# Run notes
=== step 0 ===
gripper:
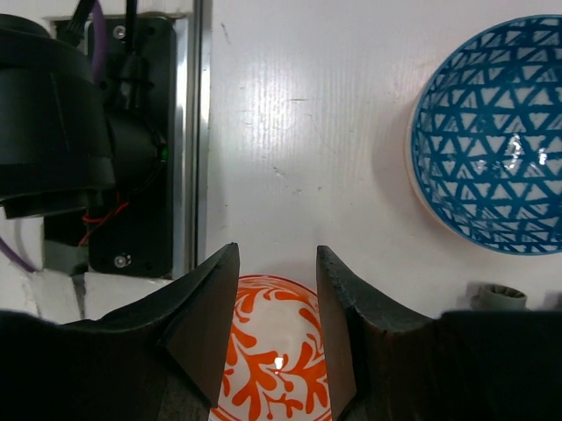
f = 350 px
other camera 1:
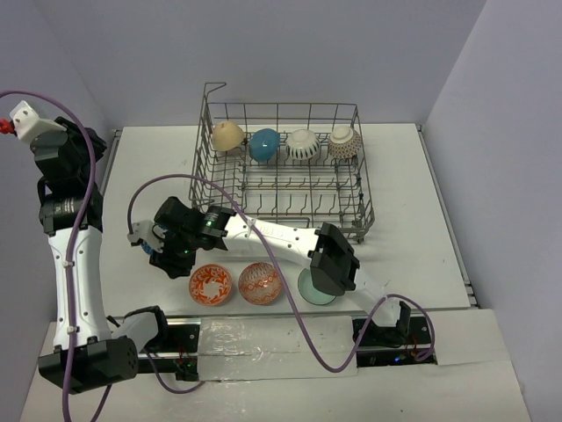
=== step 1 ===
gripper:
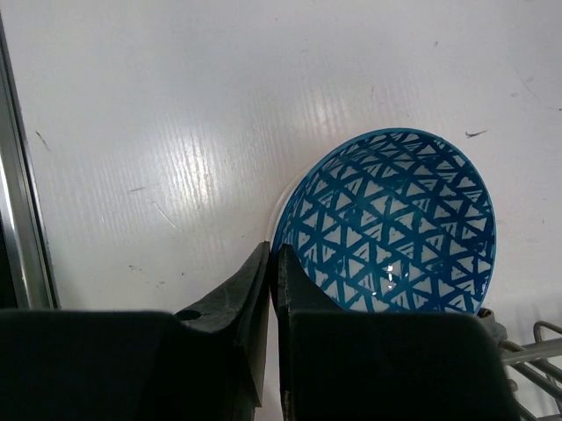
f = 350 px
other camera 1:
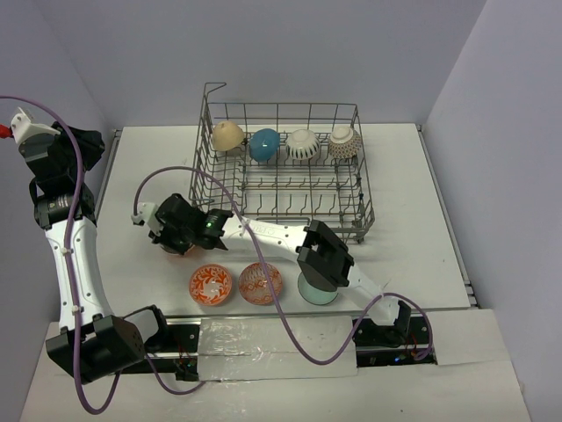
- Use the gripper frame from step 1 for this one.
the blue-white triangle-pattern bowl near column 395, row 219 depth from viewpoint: 195 millimeters.
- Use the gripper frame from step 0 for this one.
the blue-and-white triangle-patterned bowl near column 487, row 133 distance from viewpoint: 216 millimeters.
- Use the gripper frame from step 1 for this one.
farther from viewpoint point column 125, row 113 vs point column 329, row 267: Point column 125, row 113.
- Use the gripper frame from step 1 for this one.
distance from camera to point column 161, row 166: 240 millimeters.
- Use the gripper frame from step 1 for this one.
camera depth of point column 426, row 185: 189 millimeters.
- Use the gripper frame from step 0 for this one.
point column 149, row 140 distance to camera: 253 millimeters.
